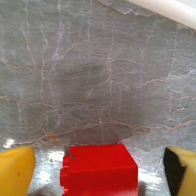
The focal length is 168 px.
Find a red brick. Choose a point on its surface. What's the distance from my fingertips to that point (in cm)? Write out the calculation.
Where the fingertips would meet: at (96, 156), depth ≈ 9.4 cm
Red brick: at (98, 168), depth ≈ 8.9 cm
Ahead = object depth - fingertip depth = 8.9 - 9.4 = -0.5 cm
Right of the fingertips ≈ 0.1 cm
Down from the fingertips ≈ 0.5 cm
Distance = sqrt(ahead^2 + right^2 + down^2) = sqrt((-0.5)^2 + 0.1^2 + 0.5^2) = 0.7 cm
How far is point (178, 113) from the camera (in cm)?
12.3
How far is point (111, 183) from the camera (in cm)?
8.9
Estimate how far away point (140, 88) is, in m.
0.118
